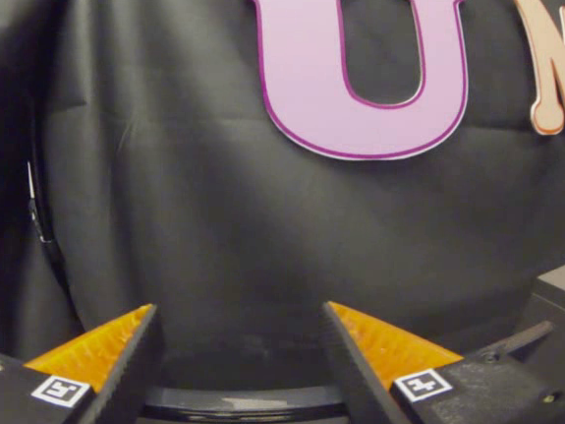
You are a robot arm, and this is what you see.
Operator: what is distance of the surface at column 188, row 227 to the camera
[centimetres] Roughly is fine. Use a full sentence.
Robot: Relative to the camera, the surface at column 188, row 227 sits at a depth of 30 cm.
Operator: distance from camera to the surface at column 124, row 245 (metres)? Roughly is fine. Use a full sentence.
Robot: Seen from the camera, the surface at column 124, row 245 lies at a depth of 0.30 m.
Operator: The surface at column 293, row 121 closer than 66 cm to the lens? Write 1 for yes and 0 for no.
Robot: 1
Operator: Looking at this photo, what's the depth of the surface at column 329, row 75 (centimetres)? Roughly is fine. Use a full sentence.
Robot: Along the camera's viewing axis, the surface at column 329, row 75 is 28 cm out.
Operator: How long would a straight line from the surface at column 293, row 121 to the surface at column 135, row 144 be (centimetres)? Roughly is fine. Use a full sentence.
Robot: The distance of the surface at column 293, row 121 from the surface at column 135, row 144 is about 15 cm.
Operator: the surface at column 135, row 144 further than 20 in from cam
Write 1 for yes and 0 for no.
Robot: 0
